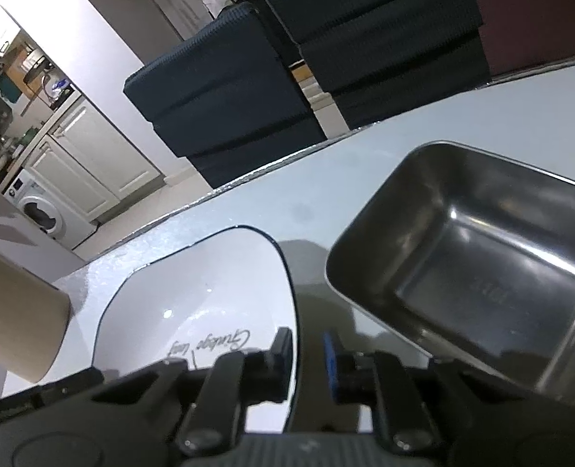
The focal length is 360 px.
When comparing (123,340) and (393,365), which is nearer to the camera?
(393,365)

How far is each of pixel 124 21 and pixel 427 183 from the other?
1983 millimetres

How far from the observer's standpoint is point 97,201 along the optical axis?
240.8 centimetres

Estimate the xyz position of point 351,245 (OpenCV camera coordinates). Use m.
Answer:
(0.037, 0.007, 0.201)

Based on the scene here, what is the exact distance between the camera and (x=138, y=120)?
74.50 inches

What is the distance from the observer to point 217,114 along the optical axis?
76.4cm

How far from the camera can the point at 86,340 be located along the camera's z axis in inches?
14.86

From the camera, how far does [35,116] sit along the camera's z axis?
2322 mm

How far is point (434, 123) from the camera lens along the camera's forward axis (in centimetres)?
28.5

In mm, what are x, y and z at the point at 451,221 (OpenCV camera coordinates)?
(109, -9, 219)

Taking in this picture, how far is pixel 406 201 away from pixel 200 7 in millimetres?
2184

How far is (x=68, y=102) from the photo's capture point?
1772mm

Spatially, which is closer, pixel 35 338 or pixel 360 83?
pixel 35 338

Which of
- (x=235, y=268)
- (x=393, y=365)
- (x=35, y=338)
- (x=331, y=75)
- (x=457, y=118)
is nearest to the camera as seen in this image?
(x=393, y=365)

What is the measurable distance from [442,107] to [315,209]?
6.07 inches

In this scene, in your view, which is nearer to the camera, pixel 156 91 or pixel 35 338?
pixel 35 338

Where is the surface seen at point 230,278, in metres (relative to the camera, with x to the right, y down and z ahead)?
(-0.033, 0.026, 0.200)

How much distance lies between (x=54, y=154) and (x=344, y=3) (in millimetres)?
2276

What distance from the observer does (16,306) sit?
1.100 ft

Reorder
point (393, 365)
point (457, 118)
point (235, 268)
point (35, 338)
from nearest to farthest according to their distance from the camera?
point (393, 365)
point (235, 268)
point (457, 118)
point (35, 338)

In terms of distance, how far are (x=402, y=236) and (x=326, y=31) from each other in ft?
1.847

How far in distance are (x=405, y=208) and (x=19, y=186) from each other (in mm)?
3007

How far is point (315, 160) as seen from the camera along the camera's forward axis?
33.9 cm
